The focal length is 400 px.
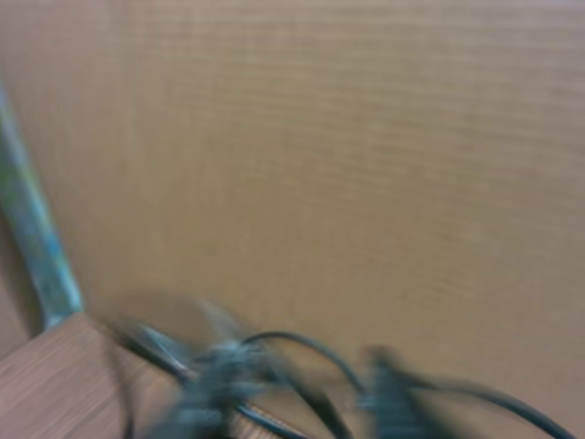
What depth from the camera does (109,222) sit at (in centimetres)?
44.5

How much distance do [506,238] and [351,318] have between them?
137mm

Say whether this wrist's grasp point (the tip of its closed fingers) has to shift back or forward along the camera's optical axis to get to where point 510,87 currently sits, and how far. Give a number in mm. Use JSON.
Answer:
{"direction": "forward", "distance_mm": 80}

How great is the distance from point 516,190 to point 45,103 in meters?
0.43

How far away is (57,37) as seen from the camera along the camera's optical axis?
1.142 feet

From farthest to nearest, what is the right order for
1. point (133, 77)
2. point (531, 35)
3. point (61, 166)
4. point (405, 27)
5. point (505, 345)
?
point (61, 166)
point (133, 77)
point (505, 345)
point (405, 27)
point (531, 35)

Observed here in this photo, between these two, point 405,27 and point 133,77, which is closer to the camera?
point 405,27

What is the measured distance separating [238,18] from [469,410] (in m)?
0.32

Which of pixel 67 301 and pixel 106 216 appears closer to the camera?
pixel 106 216

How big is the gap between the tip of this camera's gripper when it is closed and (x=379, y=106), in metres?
0.16

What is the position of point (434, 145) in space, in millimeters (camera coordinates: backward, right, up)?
(-210, 77, 40)

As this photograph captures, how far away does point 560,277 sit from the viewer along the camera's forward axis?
0.21 m

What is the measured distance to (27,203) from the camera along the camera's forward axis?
490 mm

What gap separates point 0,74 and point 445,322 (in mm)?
491

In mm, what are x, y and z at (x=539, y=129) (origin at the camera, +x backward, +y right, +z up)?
(-176, 114, 41)

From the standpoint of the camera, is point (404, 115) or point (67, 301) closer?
point (404, 115)

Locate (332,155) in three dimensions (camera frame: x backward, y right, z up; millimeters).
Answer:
(-251, 26, 41)

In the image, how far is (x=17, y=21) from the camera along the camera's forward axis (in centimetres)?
36.7

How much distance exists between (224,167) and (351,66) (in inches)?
5.27

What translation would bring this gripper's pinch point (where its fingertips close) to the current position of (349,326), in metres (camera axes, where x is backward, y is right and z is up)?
(-0.220, 0.042, -0.051)

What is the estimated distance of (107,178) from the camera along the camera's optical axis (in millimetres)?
407

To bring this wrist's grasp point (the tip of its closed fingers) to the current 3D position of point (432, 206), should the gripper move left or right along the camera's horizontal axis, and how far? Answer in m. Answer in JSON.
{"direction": "right", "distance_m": 0.078}

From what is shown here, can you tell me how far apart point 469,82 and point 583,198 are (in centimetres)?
7.9

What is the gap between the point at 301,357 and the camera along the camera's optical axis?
0.37 m

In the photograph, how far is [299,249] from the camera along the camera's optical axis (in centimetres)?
30.6

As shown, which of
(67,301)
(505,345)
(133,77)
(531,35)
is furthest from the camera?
(67,301)

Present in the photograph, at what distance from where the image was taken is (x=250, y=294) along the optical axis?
1.199 ft
